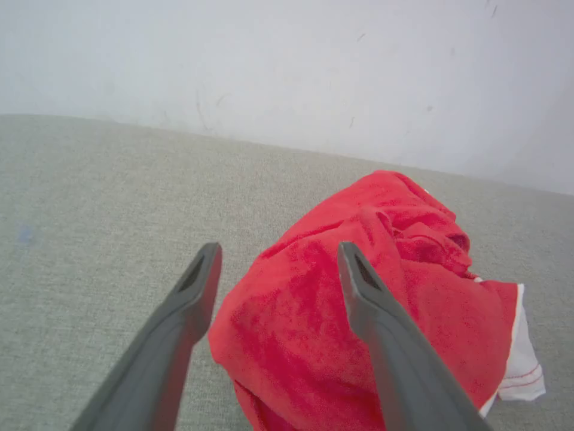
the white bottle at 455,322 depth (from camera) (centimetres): not in view
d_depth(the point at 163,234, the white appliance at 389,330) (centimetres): not found
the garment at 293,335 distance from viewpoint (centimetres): 13.8
